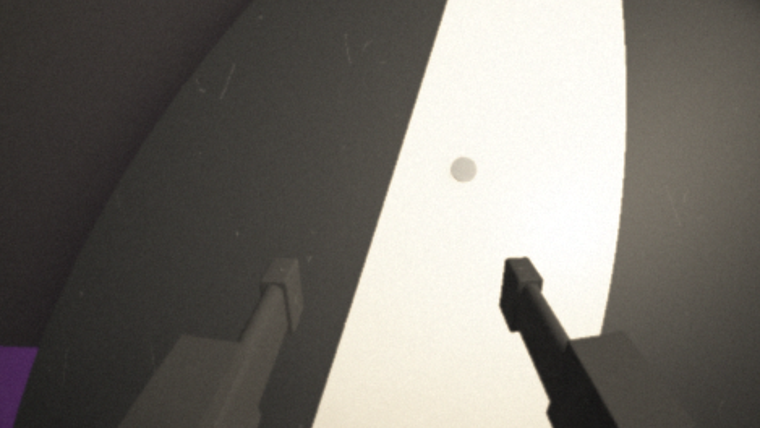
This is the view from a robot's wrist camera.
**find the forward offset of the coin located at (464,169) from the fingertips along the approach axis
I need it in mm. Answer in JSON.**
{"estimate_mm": 205}

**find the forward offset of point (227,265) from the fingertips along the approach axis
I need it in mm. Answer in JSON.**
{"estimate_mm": 165}

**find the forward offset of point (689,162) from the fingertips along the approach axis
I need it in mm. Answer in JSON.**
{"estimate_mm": 202}

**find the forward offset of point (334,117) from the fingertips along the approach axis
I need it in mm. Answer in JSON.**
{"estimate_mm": 241}

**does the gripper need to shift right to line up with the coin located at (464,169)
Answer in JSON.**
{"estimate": true}

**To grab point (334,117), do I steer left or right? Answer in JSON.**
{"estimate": "left"}

